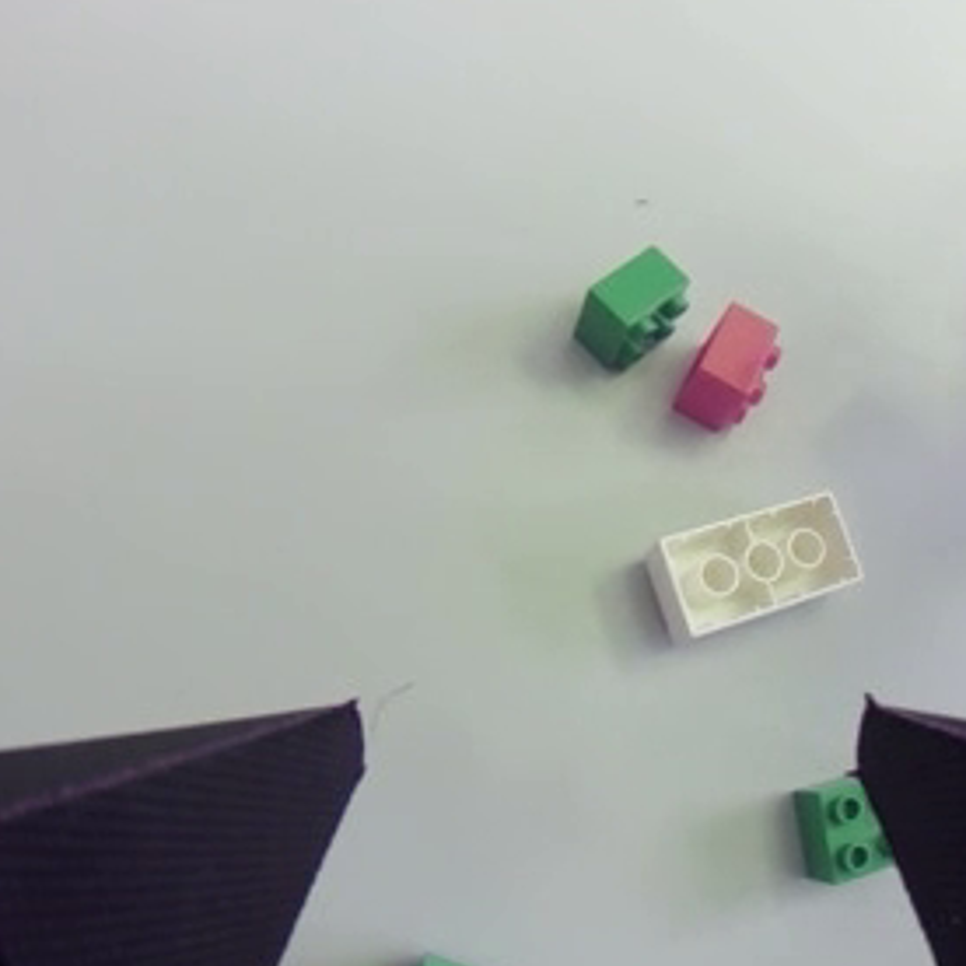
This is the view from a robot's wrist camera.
grip width for the white large brick near (x=754, y=568): 3 centimeters
the white large brick near (x=754, y=568) depth value: 25 centimeters
